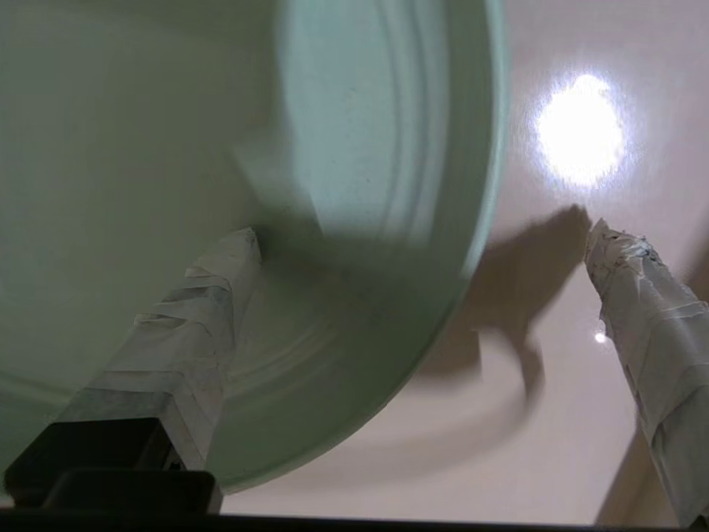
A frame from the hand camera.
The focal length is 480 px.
<question>Judging by depth only, is the surface at <63, 273> nearer to the viewer than the surface at <591, 158>?
A) Yes B) No</question>
<answer>B) No</answer>
<question>Tell me the distance from the viewpoint to the surface at <532, 44>.
A) 29 millimeters B) 106 millimeters C) 56 millimeters</question>
<answer>B) 106 millimeters</answer>
<question>Find the distance between the surface at <707, 93> and the camera.
A) 106 millimeters B) 50 millimeters</question>
<answer>A) 106 millimeters</answer>
<question>please estimate depth for the surface at <275, 263>
A) 131 millimeters B) 47 millimeters C) 78 millimeters D) 219 millimeters</question>
<answer>A) 131 millimeters</answer>
<question>What is the depth value of the surface at <74, 275>?
A) 65 millimeters B) 30 millimeters C) 293 millimeters D) 138 millimeters</question>
<answer>D) 138 millimeters</answer>
<question>Report the depth value at the surface at <268, 507>.
A) 163 millimeters B) 273 millimeters</question>
<answer>A) 163 millimeters</answer>
